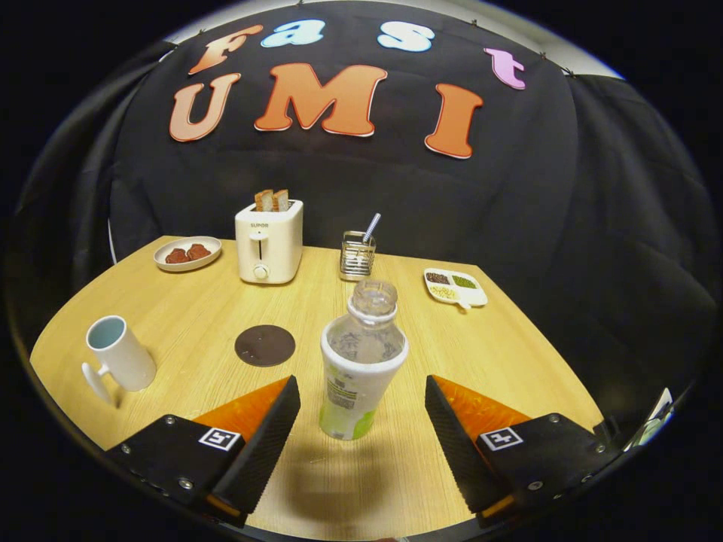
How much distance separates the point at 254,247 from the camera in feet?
1.461

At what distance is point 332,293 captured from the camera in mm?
522

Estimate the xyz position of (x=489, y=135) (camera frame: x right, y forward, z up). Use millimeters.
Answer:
(398, 589, 499)

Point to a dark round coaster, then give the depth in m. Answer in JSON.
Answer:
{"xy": [264, 345], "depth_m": 0.342}

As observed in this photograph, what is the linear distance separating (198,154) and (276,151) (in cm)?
30.4

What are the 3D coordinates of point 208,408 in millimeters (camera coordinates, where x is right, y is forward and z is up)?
(-190, 213, -190)

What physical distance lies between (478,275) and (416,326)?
365mm

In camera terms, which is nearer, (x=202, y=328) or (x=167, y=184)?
(x=202, y=328)

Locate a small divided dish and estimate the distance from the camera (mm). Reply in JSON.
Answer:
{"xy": [455, 287], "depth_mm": 572}

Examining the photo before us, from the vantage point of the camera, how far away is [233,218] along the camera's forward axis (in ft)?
2.383

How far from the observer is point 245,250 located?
17.65 inches

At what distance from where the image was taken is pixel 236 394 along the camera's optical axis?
24.9 cm

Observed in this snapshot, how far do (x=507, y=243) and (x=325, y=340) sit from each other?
81.3 cm

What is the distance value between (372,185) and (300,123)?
30.7cm

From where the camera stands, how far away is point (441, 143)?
607 mm

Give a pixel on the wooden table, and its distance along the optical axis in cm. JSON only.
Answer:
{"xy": [509, 354], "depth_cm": 37.1}

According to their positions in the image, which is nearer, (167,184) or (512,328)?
(512,328)

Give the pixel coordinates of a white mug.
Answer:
(119, 355)

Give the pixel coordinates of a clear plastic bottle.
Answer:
(358, 369)

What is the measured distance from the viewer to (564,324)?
0.667 meters

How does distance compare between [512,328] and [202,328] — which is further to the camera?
[512,328]

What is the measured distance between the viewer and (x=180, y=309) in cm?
38.4

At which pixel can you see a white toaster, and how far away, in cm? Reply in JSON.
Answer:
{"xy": [269, 241], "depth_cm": 44.7}
